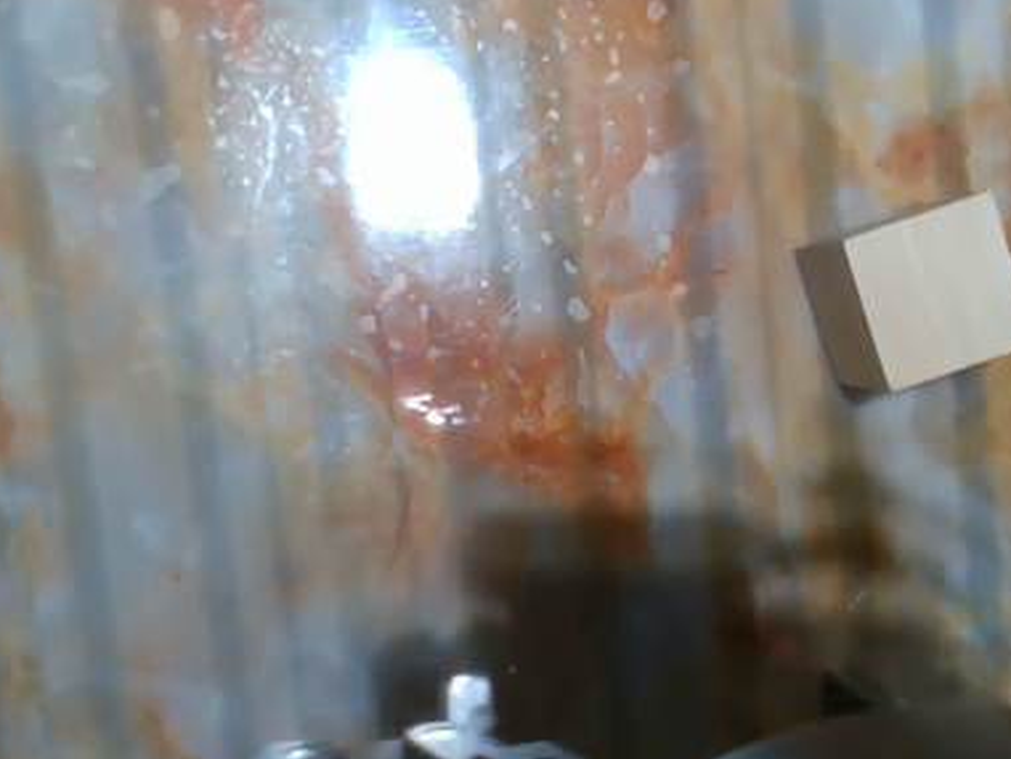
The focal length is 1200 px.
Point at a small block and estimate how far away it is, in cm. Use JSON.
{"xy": [919, 293], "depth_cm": 37.4}
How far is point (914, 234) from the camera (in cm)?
37.3
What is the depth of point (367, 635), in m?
0.431
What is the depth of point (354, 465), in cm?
42.6
